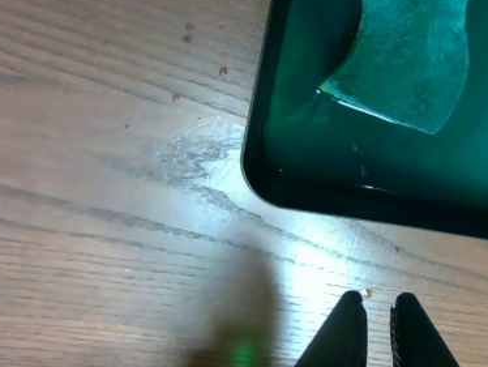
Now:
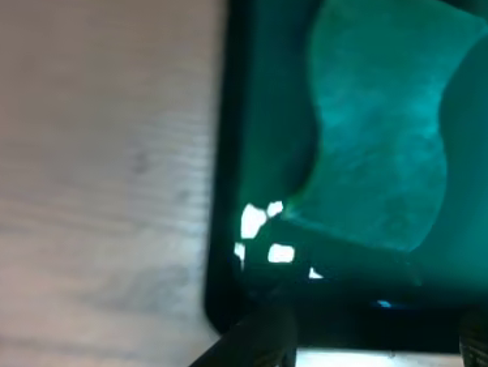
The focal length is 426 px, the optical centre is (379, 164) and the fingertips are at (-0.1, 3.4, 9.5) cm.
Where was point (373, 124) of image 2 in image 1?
[411, 7]
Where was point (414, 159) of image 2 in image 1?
[442, 47]
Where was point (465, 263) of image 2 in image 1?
[473, 163]
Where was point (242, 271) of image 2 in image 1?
[271, 145]
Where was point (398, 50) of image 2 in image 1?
out of view
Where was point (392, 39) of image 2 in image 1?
out of view
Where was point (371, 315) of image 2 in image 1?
[386, 199]
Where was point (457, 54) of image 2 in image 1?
out of view
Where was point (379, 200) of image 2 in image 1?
[409, 80]
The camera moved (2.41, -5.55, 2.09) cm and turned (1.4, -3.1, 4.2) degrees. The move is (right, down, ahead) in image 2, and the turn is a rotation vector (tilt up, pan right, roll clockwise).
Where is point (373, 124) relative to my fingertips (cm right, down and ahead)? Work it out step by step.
Match in image 1: (411, 7)
Lens distortion: small
Without the rotation = (411, 7) rotated by (-1.4, 3.1, -4.2) degrees = (423, 15)
Disparity in y = 15 − 124 = -109 px
Pixels from centre = 15 − 164 = -149 px
Depth = (focal length × move down − pixels from centre × move ahead) ÷ disparity = (426 × (-5.55) − (-149) × 2.09) ÷ (-109) = (-2364.3 − (-311.41)) ÷ (-109) = -2052.89 ÷ (-109) = 18.8 cm
Right of the camera = (x − centre x) × depth ÷ focal length = (373 − 379) × 18.8 ÷ 426 = -0.3 cm
Down from the camera = (y − centre y) × depth ÷ focal length = (124 − 164) × 18.8 ÷ 426 = -1.8 cm
From the fingertips = (right, down, depth) − fingertips = (-0.3, -1.8, 18.8) − (-0.1, 3.4, 9.5) = (-0.2, -5.2, 9.3) cm
Between the fingers? no
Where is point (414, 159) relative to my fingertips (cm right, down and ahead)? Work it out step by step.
Match in image 1: (442, 47)
Lens distortion: small
Without the rotation = (442, 47) rotated by (-1.4, 3.1, -4.2) degrees = (457, 52)
Disparity in y = 52 − 159 = -107 px
Pixels from centre = 52 − 164 = -112 px
Depth = (focal length × move down − pixels from centre × move ahead) ÷ disparity = (426 × (-5.55) − (-112) × 2.09) ÷ (-107) = (-2364.3 − (-234.08)) ÷ (-107) = -2130.22 ÷ (-107) = 19.9 cm
Right of the camera = (x − centre x) × depth ÷ focal length = (414 − 379) × 19.9 ÷ 426 = 1.6 cm
Down from the camera = (y − centre y) × depth ÷ focal length = (159 − 164) × 19.9 ÷ 426 = -0.2 cm
From the fingertips = (right, down, depth) − fingertips = (1.6, -0.2, 19.9) − (-0.1, 3.4, 9.5) = (1.7, -3.6, 10.4) cm
Between the fingers? no
